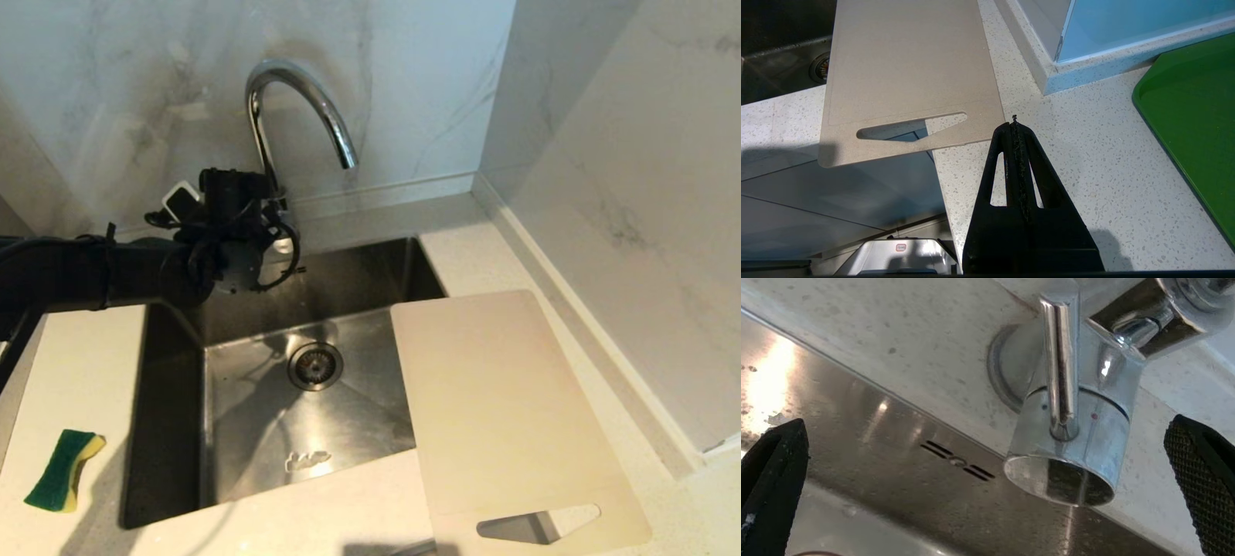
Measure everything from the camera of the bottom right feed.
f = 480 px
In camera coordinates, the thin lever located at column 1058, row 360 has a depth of 154 millimetres.
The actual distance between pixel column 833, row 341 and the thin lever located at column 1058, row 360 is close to 138 millimetres.
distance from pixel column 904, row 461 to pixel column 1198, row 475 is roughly 245 millimetres
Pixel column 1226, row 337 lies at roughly 301 millimetres from the camera.
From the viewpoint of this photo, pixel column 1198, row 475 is 109 millimetres away.
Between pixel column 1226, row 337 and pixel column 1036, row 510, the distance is 161 millimetres.
